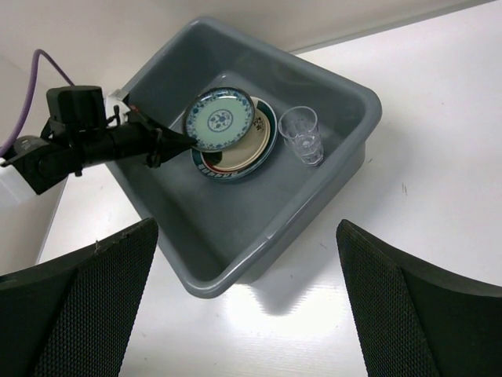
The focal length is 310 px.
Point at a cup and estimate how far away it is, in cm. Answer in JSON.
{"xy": [299, 127], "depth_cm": 52.8}
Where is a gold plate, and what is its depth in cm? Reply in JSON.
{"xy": [241, 155], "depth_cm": 62.7}
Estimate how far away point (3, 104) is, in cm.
81.8
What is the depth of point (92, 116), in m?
0.437
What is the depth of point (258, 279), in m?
0.531
